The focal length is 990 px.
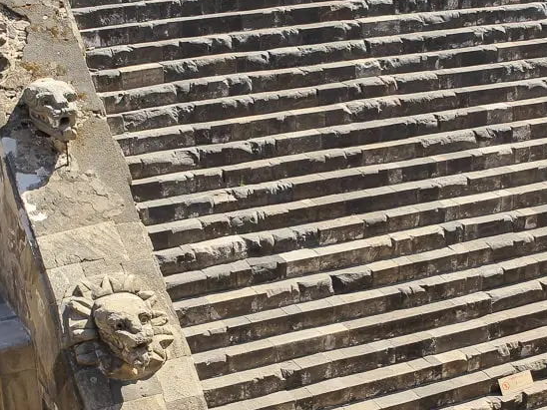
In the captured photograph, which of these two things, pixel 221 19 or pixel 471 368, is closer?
pixel 471 368

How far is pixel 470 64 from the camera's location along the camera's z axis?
11565 mm

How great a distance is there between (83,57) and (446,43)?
4.37 m

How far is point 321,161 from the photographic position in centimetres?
999

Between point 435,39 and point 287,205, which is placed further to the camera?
point 435,39

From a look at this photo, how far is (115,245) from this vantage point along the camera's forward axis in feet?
27.4

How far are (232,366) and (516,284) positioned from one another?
3.17 metres

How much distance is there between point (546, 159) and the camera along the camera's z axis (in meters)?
11.0

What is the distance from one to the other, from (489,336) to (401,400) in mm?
1270

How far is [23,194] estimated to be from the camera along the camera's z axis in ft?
27.4

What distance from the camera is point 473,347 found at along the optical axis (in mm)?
9243

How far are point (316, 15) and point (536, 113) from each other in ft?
8.91

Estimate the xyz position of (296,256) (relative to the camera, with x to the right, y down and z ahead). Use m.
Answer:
(0.22, 0.49, 9.20)

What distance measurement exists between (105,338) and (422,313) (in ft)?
10.5

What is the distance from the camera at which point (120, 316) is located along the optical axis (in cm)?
742

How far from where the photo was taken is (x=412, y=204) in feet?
33.1

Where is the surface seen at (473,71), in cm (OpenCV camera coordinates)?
(226, -150, 1138)

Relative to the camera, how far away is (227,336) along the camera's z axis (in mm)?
8553

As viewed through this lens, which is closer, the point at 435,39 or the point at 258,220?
the point at 258,220

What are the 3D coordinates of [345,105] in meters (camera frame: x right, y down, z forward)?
(0.76, -1.04, 10.58)

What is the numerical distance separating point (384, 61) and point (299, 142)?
1.73 meters
